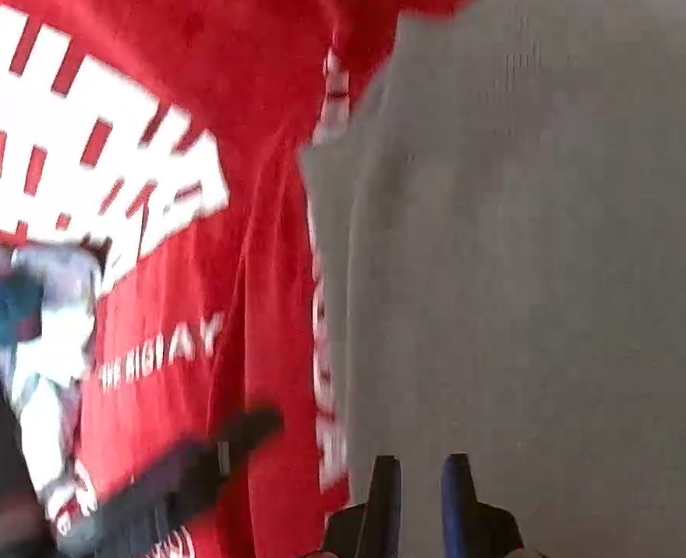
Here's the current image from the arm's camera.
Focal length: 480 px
Could you figure out which of the spot at pixel (146, 543) and the spot at pixel (606, 537) is farther away?
The spot at pixel (146, 543).
Not the pixel distance, the real one: how far is the spot at pixel (201, 260) from the spot at pixel (287, 481) (inches)?
8.1 in.
In three-dimensional space, how far apart are the spot at pixel (85, 125) and the spot at pixel (486, 365) (inches)?
16.6 in.
Please compare the spot at pixel (201, 260) and the spot at pixel (486, 365) and say which is nearer to the camera.
The spot at pixel (486, 365).
Give the depth of the spot at pixel (85, 125) relative to the camera. Report lengths in inches.
15.4 in.
Going by depth from the camera, is the spot at pixel (136, 233) the nearer one relative to the spot at pixel (287, 481)? (Y/N)
N.
I'd like to know the distance between the spot at pixel (136, 233) and the spot at pixel (146, 543). Report lengths in inches.
17.5 in.
